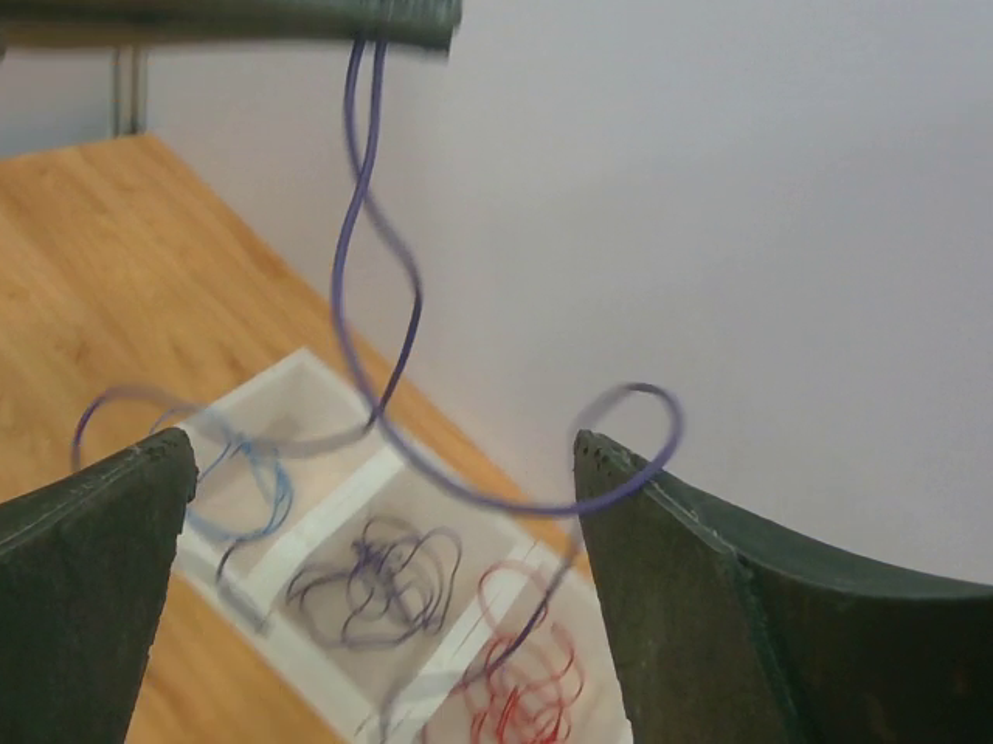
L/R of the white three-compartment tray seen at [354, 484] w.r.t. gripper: left
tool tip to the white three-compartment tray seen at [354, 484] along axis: 161 millimetres
